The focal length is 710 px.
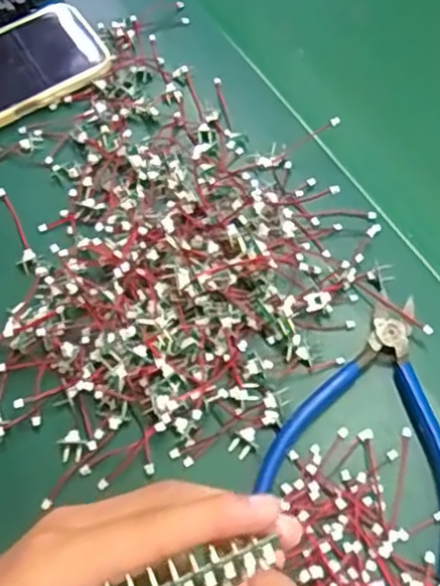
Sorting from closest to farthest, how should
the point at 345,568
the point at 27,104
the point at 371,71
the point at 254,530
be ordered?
the point at 254,530 → the point at 345,568 → the point at 27,104 → the point at 371,71

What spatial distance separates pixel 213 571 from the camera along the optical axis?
0.254 m

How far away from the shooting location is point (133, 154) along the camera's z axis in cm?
46.0

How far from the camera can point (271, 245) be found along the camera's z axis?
428 mm

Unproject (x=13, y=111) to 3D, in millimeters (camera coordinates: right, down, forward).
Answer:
(-145, -128, 479)

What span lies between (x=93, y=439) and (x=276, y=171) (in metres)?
0.205

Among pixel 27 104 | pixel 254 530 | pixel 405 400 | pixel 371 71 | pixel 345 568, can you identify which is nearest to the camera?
pixel 254 530

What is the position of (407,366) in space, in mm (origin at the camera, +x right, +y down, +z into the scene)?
(102, 39, 400)

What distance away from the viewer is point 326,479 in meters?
0.379

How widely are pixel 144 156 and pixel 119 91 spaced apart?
0.062 metres

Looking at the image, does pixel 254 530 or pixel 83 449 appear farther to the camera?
pixel 83 449

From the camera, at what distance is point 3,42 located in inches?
20.07

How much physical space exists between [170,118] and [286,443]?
234mm

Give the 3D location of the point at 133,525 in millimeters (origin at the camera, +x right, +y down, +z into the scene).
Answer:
(-31, 80, 255)

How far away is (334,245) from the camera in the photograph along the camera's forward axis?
440 mm

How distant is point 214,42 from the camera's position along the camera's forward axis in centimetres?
51.1

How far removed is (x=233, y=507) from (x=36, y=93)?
340mm

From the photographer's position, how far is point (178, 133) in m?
0.476

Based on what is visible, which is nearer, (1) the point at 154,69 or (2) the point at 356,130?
(1) the point at 154,69

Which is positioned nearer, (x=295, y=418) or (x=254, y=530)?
(x=254, y=530)

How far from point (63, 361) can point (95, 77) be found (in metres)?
0.210

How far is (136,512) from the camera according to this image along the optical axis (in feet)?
0.852

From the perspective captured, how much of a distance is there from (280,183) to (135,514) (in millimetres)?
264
